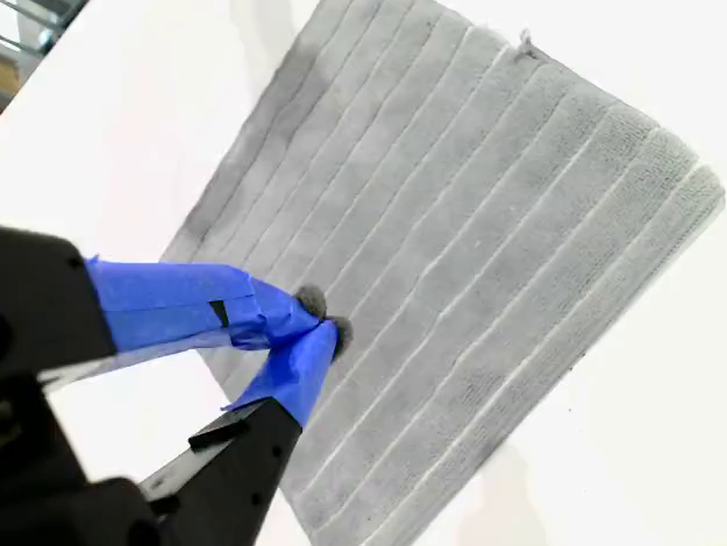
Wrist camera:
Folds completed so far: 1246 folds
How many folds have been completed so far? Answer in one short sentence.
So far, 1246 folds have been completed.
The point at (x=442, y=508) vs the point at (x=219, y=247), which is nearer the lens? Format: JSON
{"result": "point at (x=442, y=508)"}
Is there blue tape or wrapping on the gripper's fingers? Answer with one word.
Yes
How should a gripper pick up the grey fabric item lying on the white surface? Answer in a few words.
Pinch it by an edge
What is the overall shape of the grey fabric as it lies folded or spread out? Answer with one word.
Rectangle
Depth reading at the point at (x=313, y=135)? Answer in centimetres. No need to be exact. Format: JSON
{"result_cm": 30}
